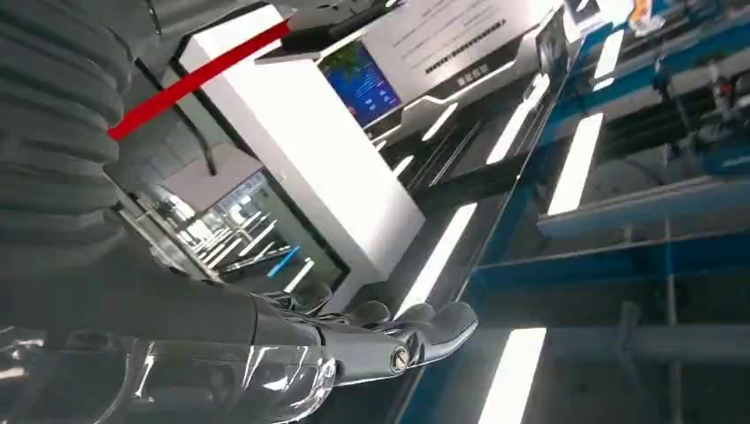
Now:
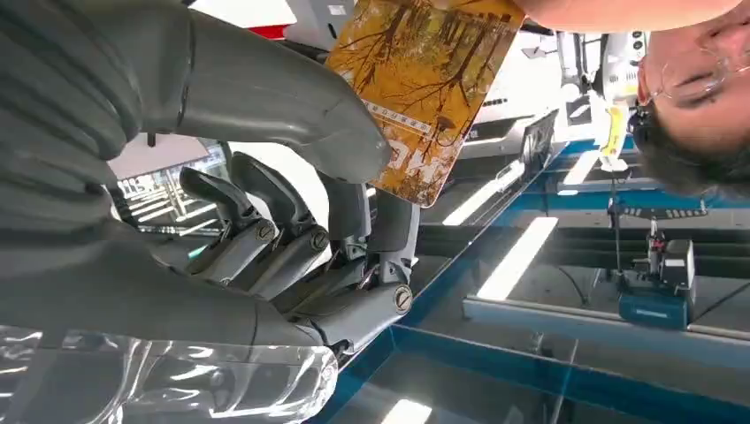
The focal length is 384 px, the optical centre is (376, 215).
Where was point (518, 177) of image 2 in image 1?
[546, 90]
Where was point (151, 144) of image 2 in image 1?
[213, 172]
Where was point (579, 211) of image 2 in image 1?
[622, 98]
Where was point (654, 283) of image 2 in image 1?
[733, 129]
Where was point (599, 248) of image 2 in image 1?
[659, 124]
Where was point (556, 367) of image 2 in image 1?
[654, 252]
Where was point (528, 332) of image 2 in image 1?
[613, 229]
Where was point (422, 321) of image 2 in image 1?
[503, 255]
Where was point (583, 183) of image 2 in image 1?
[616, 68]
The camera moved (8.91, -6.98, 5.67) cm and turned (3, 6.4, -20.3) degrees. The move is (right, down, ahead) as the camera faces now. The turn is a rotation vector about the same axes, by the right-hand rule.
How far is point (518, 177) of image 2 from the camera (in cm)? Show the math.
Match in image 1: (546, 90)
Lens distortion: small
Corrected for the turn = (546, 90) rotated by (-3, -6.4, 20.3) degrees = (523, 172)
Shift in x = 523 − 518 = 5 px, too small to triangulate
Depth ≈ 447.3 cm
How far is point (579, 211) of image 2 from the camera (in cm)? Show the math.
Match in image 1: (622, 98)
Lens distortion: small
Corrected for the turn = (622, 98) rotated by (-3, -6.4, 20.3) degrees = (584, 204)
Shift in y = 204 − 211 = -7 px, too small to triangulate
Depth ≈ 373.2 cm
